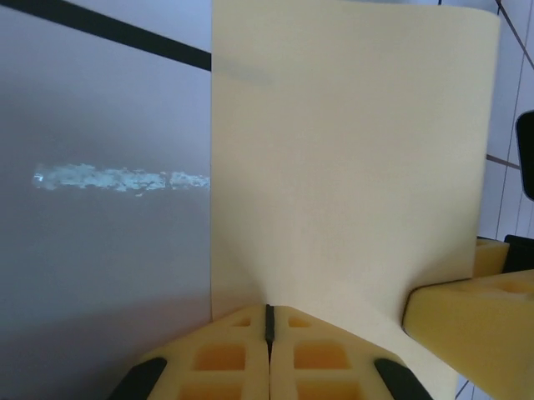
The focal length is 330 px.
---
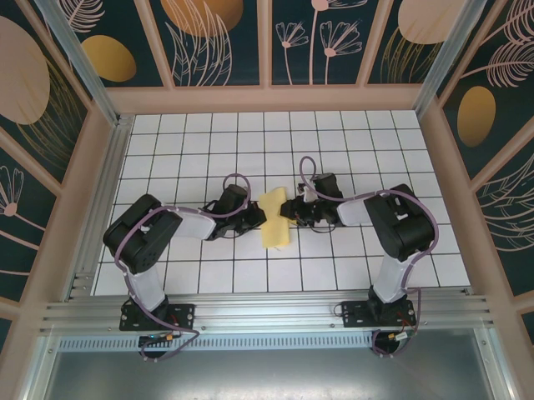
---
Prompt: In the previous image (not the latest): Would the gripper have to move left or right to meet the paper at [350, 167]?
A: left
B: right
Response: B

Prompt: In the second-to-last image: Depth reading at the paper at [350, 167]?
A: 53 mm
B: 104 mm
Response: B

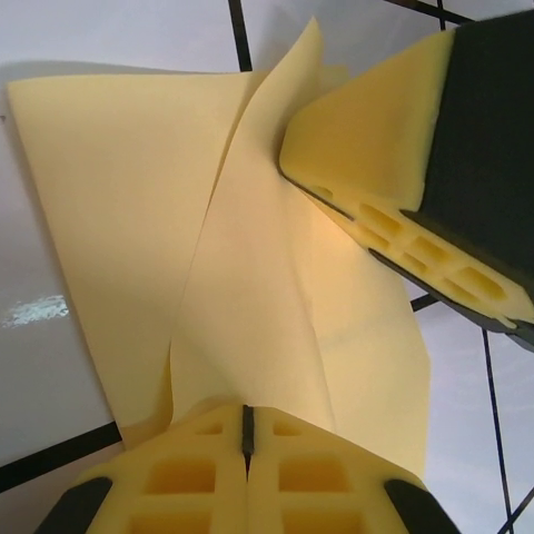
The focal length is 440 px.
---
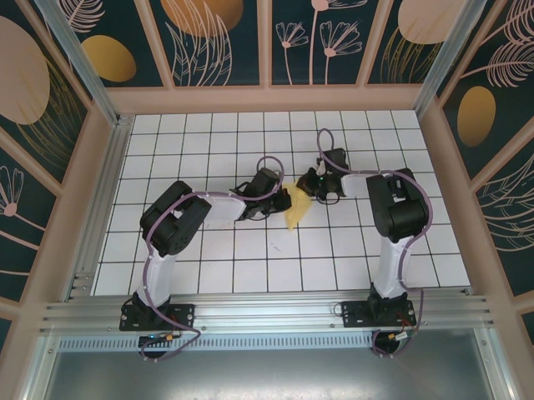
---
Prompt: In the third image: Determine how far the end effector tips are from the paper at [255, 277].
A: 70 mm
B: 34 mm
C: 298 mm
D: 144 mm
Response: B

